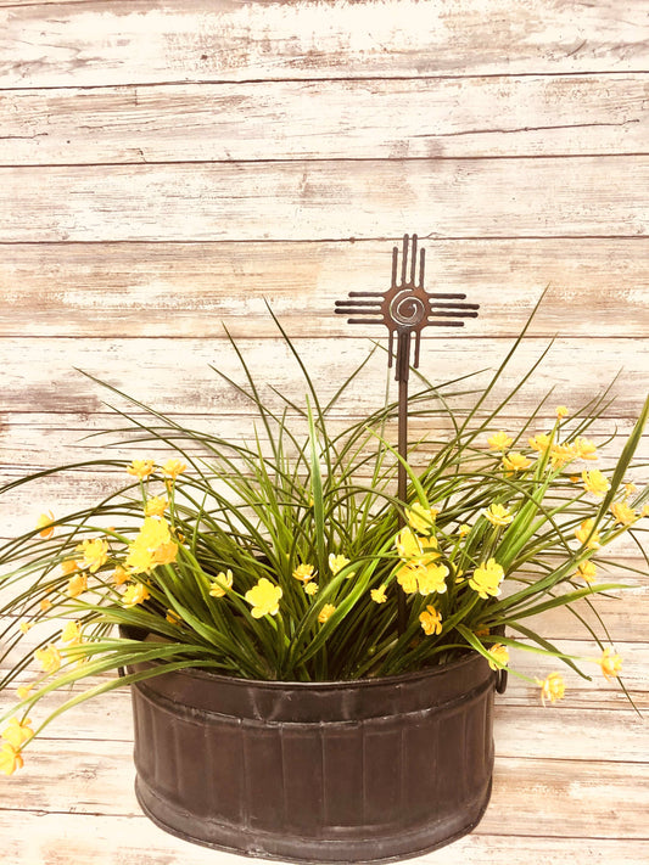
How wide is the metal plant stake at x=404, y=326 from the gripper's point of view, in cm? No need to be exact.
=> Somewhere near 10 cm.
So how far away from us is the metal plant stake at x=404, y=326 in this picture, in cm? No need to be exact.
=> The metal plant stake at x=404, y=326 sits about 101 cm away.
